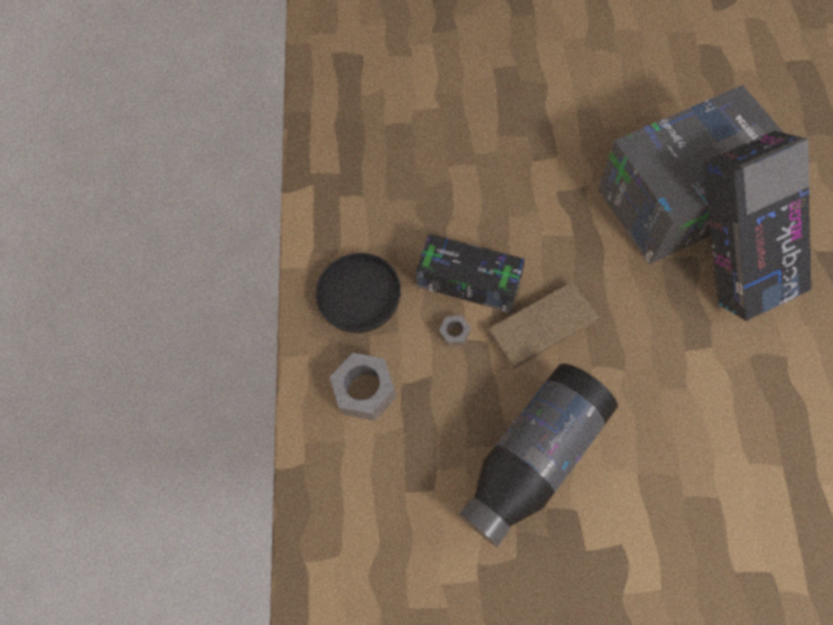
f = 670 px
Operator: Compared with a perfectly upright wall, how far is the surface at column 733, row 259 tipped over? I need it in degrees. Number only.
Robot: 0
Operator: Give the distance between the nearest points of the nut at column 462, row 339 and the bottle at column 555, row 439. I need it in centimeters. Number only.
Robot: 6.2
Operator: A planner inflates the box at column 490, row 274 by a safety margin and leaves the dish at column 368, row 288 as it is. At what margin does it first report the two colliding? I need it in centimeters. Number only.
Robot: 1.2
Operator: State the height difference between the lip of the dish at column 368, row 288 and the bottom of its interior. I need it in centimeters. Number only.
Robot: 0.9
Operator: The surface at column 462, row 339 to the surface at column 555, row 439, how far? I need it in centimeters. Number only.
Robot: 10.0
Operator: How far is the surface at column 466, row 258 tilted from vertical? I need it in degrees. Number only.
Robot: 90
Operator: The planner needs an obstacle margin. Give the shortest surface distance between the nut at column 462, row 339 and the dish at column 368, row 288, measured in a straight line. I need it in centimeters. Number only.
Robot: 3.5
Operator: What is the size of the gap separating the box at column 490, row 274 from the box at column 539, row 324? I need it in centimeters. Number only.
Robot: 0.4
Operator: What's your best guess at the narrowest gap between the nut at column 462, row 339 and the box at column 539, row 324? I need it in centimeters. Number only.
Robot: 1.2
